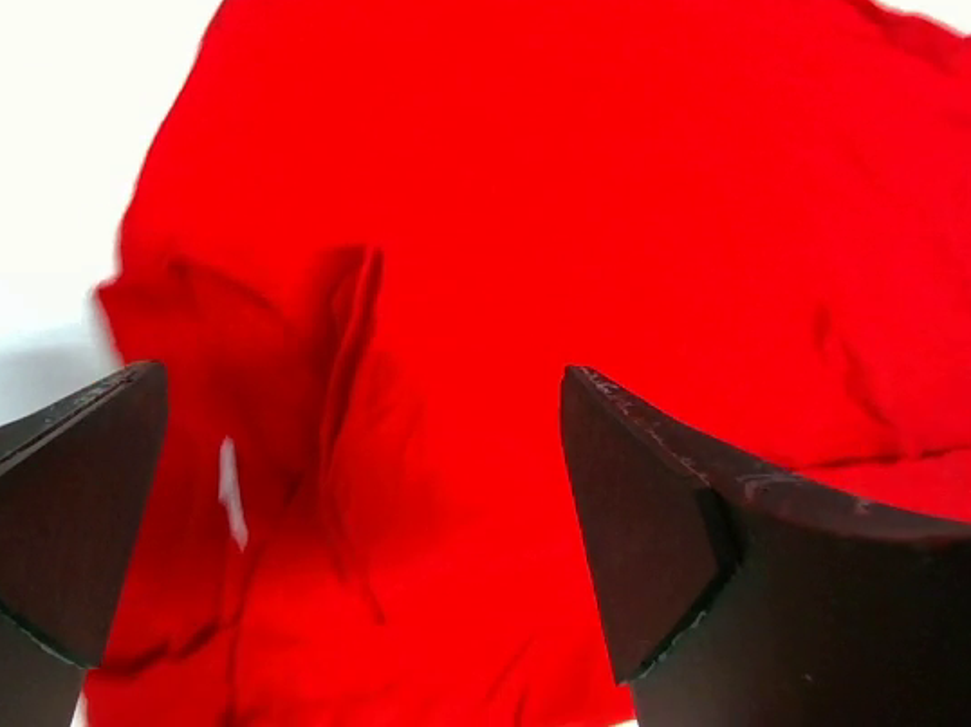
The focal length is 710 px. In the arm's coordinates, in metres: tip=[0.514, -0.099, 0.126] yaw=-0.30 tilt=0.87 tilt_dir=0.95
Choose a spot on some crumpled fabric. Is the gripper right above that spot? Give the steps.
Crumpled fabric: at (417, 331)
Where the gripper would land: (264, 328)
Error right in the picture: about 0.057 m
Error up in the picture: about -0.002 m
Picture right, in the arm's axes = (cos(yaw), sin(yaw)) = (cos(-0.30), sin(-0.30)) = (0.955, -0.296)
Picture up, in the arm's axes = (-sin(yaw), cos(yaw)) = (0.296, 0.955)
Move = error right * picture right + error up * picture up = 0.057 * (0.955, -0.296) + (-0.002) * (0.296, 0.955) = (0.054, -0.019) m
Target = tip + move = (0.514, -0.099) + (0.054, -0.019) = (0.568, -0.118) m
Length of the move = sqrt(0.054^2 + (-0.019)^2) = 0.057 m
Lined up (within 0.02 m)? 0.057 >= 0.02, so no
